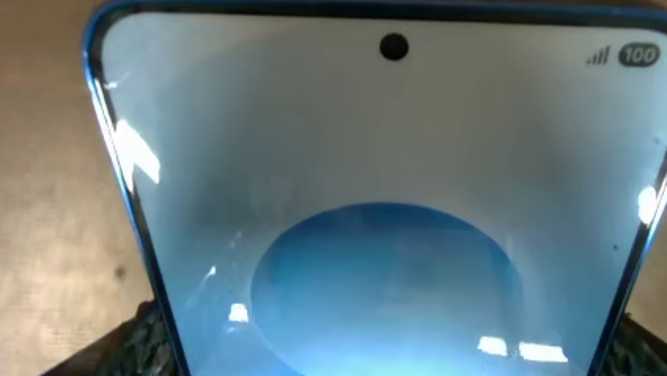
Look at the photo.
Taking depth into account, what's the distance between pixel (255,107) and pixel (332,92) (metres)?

0.011 m.

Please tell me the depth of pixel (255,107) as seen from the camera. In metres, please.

0.069 m.

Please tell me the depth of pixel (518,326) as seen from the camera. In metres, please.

0.082 m.

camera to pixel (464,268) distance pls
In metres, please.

0.077 m.

